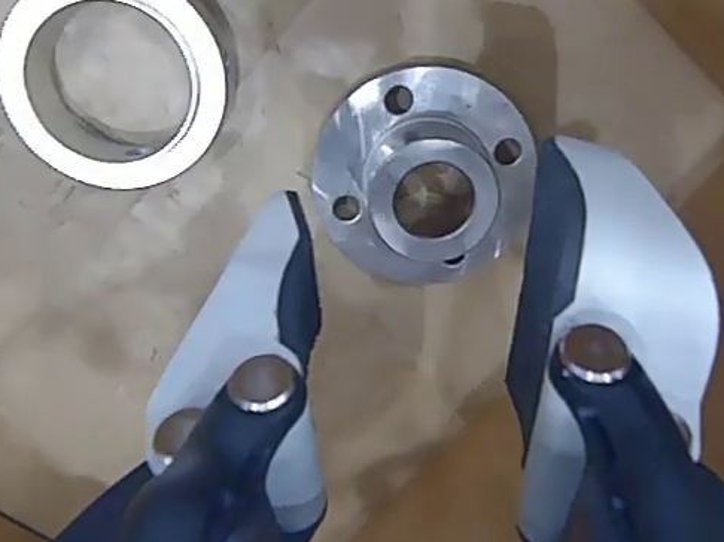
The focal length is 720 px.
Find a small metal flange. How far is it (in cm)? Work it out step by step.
Location: (426, 157)
Opposite edges: (423, 64), (423, 282)
Size in pixels = 282 - 64 = 218 px
Actual size: about 5.5 cm
Distance from the camera = focal length * actual size / size in pixels = 720 * 5.5 / 218 = 18.2 cm
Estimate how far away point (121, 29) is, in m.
0.17
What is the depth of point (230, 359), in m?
0.09
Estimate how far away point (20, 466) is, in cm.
20.2
